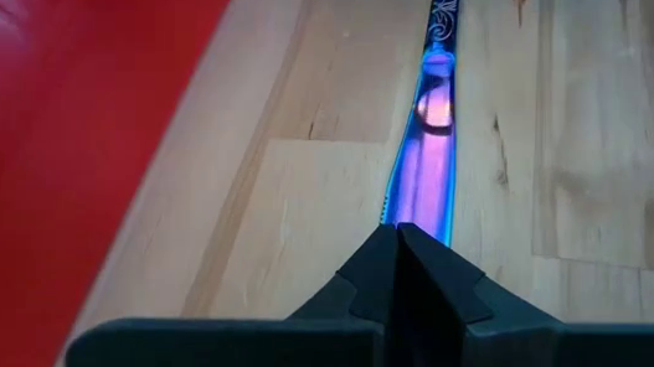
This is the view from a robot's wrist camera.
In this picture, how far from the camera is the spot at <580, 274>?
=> 11.2cm
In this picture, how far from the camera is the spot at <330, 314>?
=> 6.1cm
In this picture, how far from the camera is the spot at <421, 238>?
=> 9.4cm
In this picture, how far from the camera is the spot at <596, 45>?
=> 13.5cm
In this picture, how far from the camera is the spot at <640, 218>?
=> 11.2cm
